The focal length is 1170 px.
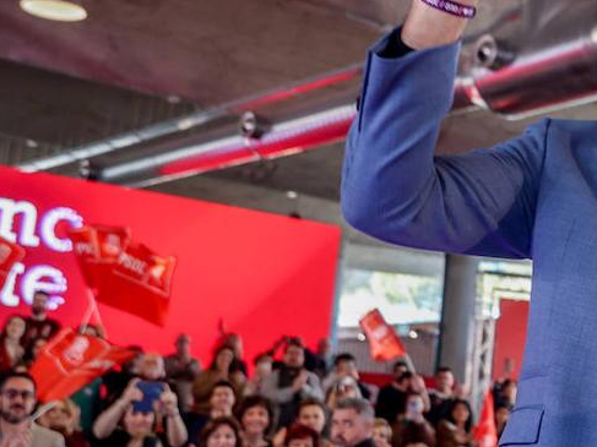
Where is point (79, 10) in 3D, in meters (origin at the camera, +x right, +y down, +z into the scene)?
(-1.65, -1.63, 9.15)

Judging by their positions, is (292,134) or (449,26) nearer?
(449,26)

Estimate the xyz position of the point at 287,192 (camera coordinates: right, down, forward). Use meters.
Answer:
(-0.17, -0.51, 19.39)

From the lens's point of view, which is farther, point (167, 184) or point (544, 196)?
point (167, 184)

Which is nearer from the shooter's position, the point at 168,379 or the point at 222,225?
the point at 168,379

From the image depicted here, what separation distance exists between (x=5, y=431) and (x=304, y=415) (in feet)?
6.81

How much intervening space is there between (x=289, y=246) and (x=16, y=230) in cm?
346

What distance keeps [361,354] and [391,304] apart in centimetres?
347

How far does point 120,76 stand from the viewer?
13365mm

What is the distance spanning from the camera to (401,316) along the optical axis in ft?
101

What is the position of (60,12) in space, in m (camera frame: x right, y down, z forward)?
(-1.78, -1.60, 9.14)

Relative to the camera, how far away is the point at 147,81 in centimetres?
1345

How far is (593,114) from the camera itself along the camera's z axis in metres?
13.4

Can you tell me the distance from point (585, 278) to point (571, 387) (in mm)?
128

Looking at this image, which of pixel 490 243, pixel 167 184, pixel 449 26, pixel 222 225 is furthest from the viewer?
pixel 167 184

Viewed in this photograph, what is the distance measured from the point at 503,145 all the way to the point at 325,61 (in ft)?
36.5

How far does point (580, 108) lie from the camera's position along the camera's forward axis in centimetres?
1275

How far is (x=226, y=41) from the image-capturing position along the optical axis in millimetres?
12100

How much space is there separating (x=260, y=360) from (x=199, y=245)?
383 cm

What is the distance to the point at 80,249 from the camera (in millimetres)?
9210

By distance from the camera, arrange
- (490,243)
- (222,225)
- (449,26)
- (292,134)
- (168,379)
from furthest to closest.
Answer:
(222,225)
(292,134)
(168,379)
(490,243)
(449,26)

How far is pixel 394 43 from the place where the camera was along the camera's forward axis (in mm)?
1240

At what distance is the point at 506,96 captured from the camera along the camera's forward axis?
8181 millimetres
